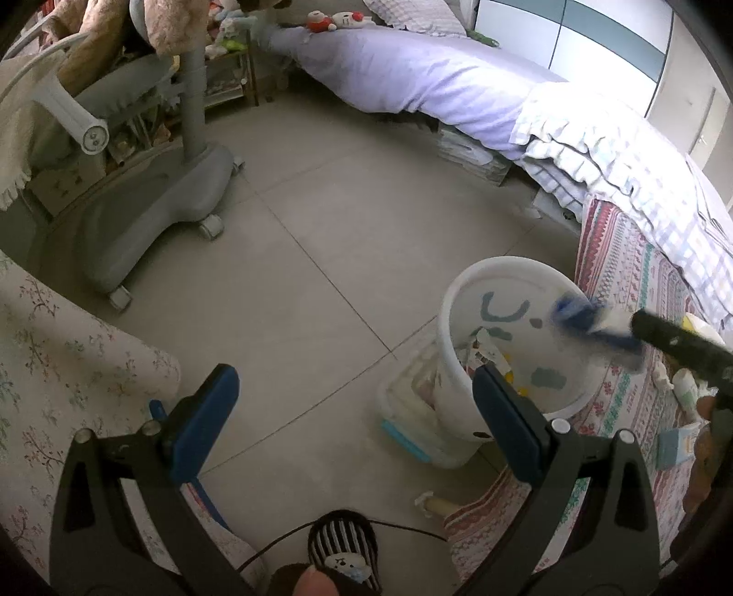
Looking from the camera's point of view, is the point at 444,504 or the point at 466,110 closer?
the point at 444,504

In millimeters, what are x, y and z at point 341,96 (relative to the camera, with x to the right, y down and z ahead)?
(-51, -724, 887)

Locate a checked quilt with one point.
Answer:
(632,151)

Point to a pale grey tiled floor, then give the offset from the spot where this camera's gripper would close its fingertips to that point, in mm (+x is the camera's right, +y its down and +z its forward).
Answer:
(293,257), offset (-141, -107, 504)

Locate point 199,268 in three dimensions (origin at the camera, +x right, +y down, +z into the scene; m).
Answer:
(-0.376, -0.049, 0.607)

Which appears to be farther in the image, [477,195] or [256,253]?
[477,195]

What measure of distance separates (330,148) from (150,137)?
2.863ft

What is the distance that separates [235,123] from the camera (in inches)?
40.72

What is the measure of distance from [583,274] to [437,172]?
2.156 feet

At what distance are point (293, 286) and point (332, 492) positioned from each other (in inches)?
16.37

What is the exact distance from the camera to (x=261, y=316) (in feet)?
1.814

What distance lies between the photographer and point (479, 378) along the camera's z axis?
0.324 feet

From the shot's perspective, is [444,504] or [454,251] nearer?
[444,504]

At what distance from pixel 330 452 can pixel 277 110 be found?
1345mm

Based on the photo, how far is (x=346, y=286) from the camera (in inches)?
23.59

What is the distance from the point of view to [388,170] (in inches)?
32.97

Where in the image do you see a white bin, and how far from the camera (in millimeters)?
(513, 339), 356 millimeters

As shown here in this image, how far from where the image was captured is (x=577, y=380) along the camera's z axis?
0.214m

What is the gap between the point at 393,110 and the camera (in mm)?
760

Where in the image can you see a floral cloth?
(60,367)

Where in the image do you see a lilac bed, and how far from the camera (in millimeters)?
(412, 64), 598 millimeters

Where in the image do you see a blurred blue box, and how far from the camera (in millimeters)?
(591, 321), 209 millimeters

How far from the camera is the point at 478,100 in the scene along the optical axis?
20.61 inches
